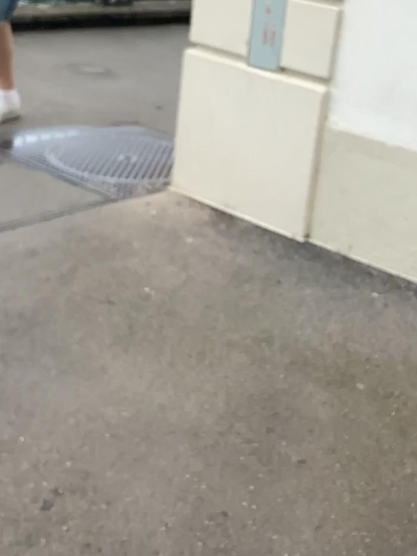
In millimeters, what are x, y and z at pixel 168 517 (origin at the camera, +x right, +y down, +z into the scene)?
(-80, 484, 2023)

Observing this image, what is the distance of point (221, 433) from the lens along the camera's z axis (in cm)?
230

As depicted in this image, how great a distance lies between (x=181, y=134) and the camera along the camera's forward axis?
3.66 metres

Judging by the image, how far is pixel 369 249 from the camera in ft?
10.7

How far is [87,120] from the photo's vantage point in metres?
4.59

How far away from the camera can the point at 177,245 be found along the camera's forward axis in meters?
3.26

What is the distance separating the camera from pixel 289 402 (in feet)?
7.99

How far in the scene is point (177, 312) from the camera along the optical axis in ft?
9.25

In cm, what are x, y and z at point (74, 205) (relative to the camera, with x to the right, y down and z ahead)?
(-48, -26, 352)

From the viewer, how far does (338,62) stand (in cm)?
315

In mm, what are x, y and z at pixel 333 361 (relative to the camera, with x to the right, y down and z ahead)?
(339, 225, 2630)

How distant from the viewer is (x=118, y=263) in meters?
3.09
